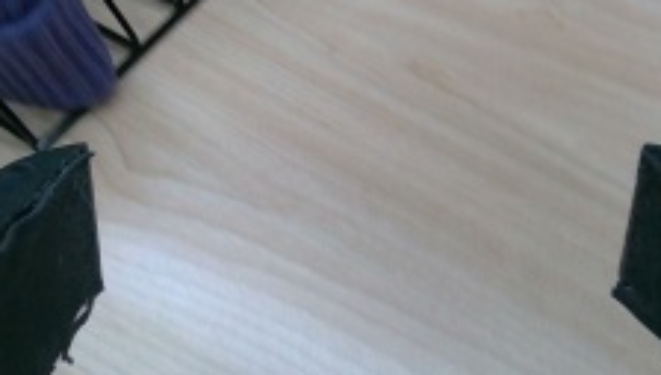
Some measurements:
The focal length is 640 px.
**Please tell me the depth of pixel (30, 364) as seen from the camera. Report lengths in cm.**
7.6cm

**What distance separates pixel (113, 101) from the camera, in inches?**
10.8in

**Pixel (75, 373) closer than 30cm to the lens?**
Yes

